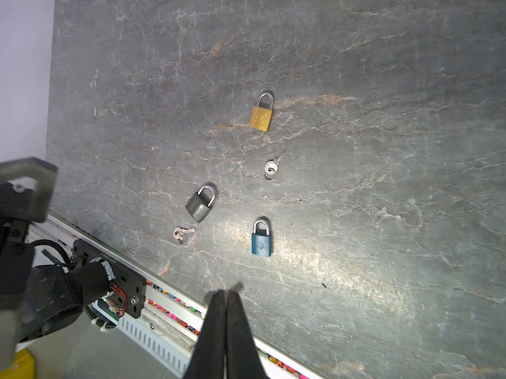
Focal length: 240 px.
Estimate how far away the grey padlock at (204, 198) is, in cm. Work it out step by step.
Real span ≈ 5.3 cm
Edge pixels: (191, 215), (215, 186)
Apparent span = √((215 - 191)² + (215 - 186)²) = 38 px
Depth = focal length × real span / apparent span = 240 × 5.3 / 38 = 33.5 cm
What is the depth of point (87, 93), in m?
0.468
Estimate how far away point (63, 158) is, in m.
0.517
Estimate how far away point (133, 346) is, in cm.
43.8
